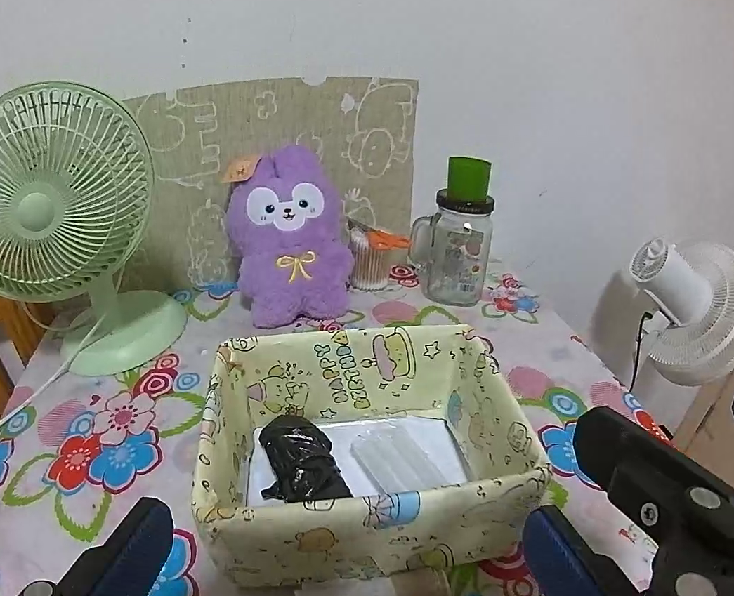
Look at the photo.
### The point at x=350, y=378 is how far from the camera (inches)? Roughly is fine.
13

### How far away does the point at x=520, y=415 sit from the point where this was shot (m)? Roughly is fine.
0.25

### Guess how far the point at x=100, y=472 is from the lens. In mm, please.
301

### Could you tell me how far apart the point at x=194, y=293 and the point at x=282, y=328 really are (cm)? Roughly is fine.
17

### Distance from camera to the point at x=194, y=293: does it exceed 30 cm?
yes

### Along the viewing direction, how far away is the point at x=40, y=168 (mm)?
272

